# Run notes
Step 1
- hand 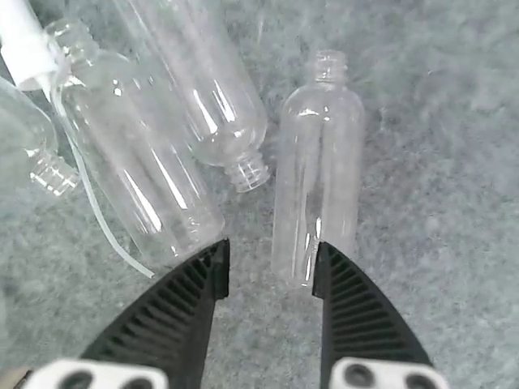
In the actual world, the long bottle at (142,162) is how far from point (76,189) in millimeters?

Approximately 36 millimeters.

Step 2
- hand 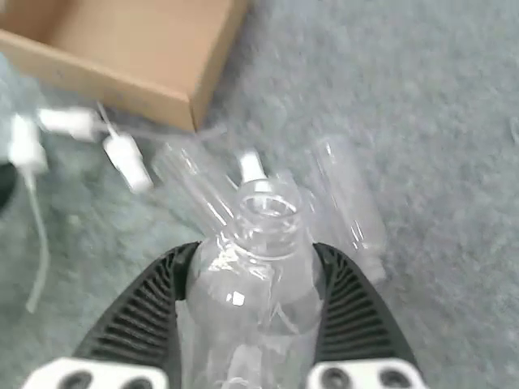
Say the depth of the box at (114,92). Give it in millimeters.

Approximately 288 millimeters.

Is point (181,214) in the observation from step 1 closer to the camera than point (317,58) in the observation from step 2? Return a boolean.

True

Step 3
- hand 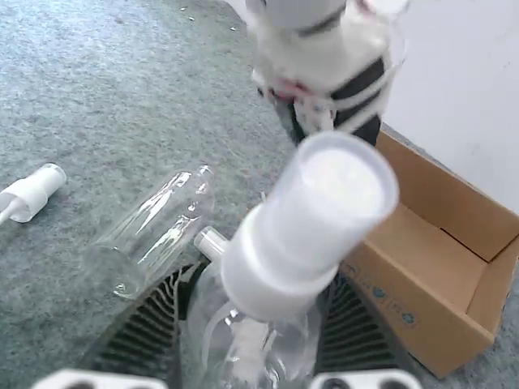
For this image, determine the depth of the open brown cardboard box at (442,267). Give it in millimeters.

Approximately 314 millimeters.

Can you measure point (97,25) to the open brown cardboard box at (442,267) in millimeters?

Approximately 494 millimeters.

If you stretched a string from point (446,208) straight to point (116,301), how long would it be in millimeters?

Approximately 280 millimeters.

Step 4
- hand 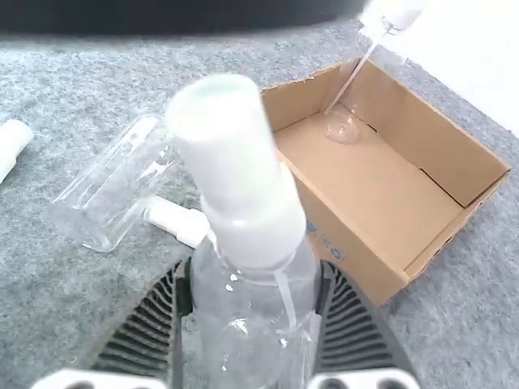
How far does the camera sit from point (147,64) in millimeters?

Approximately 332 millimeters.

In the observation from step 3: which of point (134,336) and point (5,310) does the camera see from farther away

Point (5,310).

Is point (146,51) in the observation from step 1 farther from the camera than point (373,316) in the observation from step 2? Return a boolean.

True

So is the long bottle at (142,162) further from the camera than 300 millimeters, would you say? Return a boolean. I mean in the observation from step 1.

False

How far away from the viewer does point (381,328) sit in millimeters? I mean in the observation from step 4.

Approximately 94 millimeters.

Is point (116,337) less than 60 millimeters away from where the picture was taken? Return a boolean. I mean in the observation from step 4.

False

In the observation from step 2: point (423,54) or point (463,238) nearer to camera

Point (463,238).

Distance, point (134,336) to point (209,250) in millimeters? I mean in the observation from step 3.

Approximately 160 millimeters.

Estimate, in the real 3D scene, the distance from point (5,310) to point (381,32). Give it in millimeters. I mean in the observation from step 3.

Approximately 237 millimeters.

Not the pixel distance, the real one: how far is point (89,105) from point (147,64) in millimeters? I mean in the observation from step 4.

Approximately 72 millimeters.

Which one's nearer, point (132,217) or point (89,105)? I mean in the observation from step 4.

Point (132,217).

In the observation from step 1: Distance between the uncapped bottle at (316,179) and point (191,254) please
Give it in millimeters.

Approximately 84 millimeters.

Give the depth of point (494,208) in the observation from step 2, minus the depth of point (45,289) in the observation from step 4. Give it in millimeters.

114 millimeters.

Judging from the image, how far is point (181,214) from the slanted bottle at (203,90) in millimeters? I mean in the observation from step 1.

Approximately 70 millimeters.

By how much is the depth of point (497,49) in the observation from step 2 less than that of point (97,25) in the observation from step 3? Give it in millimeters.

107 millimeters.

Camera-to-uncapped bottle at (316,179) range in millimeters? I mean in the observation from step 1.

Approximately 213 millimeters.

